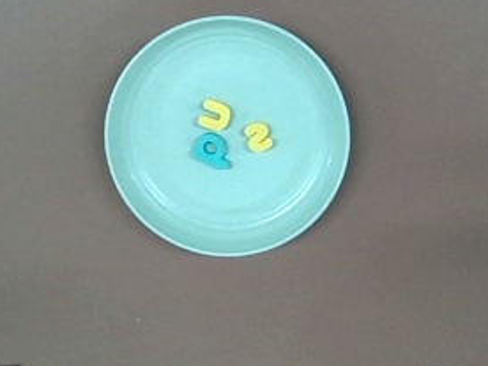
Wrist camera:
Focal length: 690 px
| width of the green plate | 0.20 m |
| depth reading for the green plate | 0.58 m |
